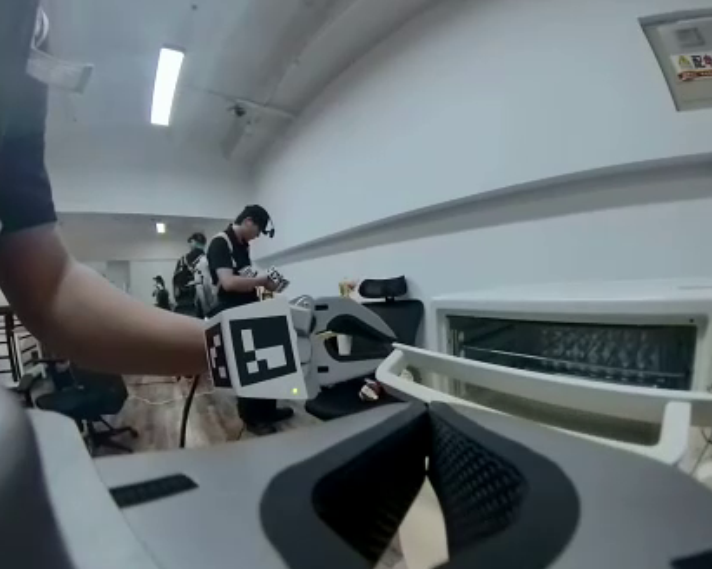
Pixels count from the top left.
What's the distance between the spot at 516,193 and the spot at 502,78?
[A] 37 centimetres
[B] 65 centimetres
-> B
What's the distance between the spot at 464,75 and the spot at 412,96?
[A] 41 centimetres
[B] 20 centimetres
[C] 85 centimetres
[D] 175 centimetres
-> A
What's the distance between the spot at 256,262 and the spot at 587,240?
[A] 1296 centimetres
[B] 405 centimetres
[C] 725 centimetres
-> B
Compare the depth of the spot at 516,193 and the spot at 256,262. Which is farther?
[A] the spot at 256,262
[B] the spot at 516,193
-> A
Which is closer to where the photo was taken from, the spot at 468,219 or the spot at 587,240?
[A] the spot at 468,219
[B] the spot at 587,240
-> B
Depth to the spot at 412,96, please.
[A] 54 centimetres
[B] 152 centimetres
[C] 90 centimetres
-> B
